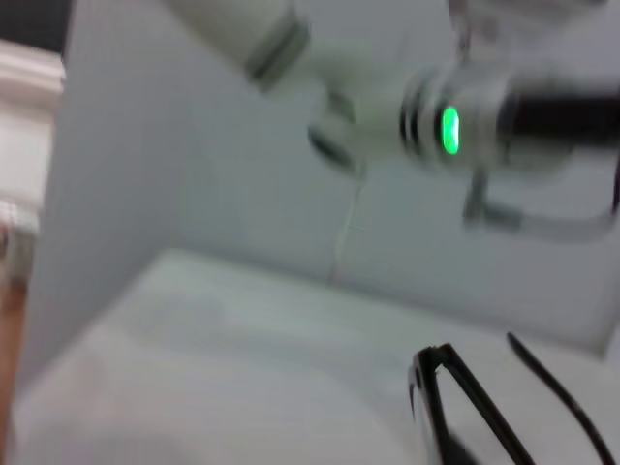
The picture puts the point at (350, 179) at a depth of 74 cm.
The scene depth at the point at (23, 35) is 277 cm.
Taking depth into account, the point at (203, 100) and the point at (356, 237) are 26 cm apart.
The straight-line distance between the point at (23, 35) and the point at (133, 383) is 283 cm.
The point at (238, 403) has a depth from the camera of 45 cm.
